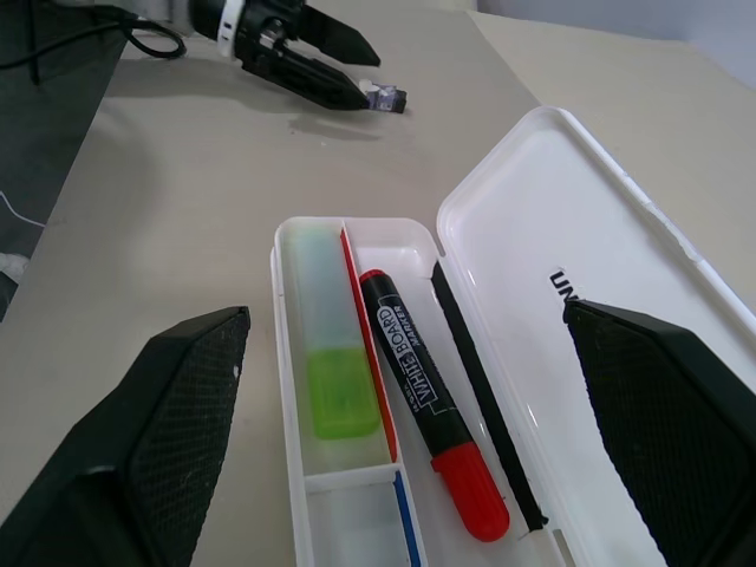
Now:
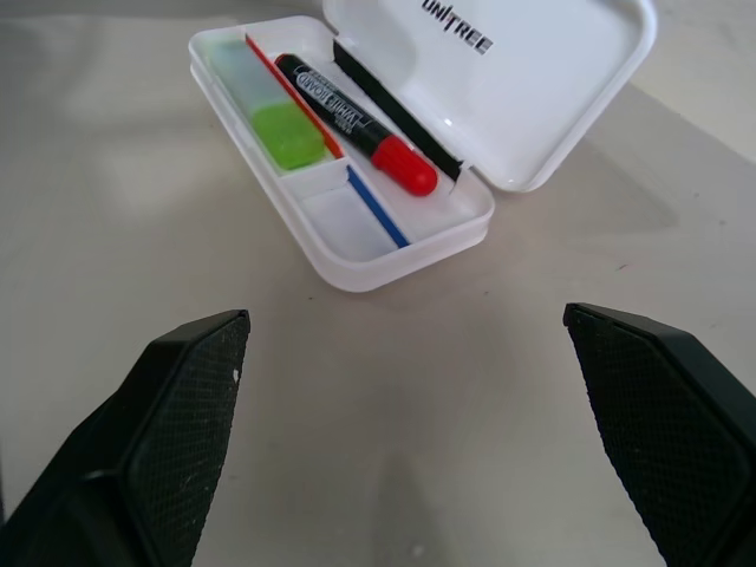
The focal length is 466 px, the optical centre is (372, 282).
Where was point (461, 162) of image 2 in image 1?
[546, 519]
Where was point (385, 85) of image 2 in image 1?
[479, 350]
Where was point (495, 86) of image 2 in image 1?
hidden
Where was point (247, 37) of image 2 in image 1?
[343, 231]
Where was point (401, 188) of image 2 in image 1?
[458, 515]
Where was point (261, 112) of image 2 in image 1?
[321, 355]
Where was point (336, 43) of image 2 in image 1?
[438, 264]
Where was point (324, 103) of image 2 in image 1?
[398, 357]
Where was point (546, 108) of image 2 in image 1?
hidden
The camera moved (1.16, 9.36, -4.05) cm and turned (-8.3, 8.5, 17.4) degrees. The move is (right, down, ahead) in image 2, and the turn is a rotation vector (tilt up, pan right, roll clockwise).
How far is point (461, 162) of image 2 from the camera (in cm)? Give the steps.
Match in image 1: (546, 519)
Lens distortion: small
Corrected for the turn = (546, 519) rotated by (8.3, -8.5, -17.4) degrees = (511, 385)
Parallax in y = 385 - 162 = 223 px
Pixels from centre = 385 - 282 = 103 px
Depth = (focal length * move down - pixels from centre * move ahead) / parallax = (466 * 9.36 - 103 * (-4.05)) / 223 = (4361.76 - (-417.15)) / 223 = 4778.91 / 223 = 21.4 cm
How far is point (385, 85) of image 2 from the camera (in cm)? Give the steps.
Match in image 1: (479, 350)
Lens distortion: small
Corrected for the turn = (479, 350) rotated by (8.3, -8.5, -17.4) degrees = (413, 258)
Parallax in y = 258 - 85 = 173 px
Pixels from centre = 258 - 282 = -24 px
Depth = (focal length * move down - pixels from centre * move ahead) / parallax = (466 * 9.36 - (-24) * (-4.05)) / 173 = (4361.76 - 97.2) / 173 = 4264.56 / 173 = 24.7 cm
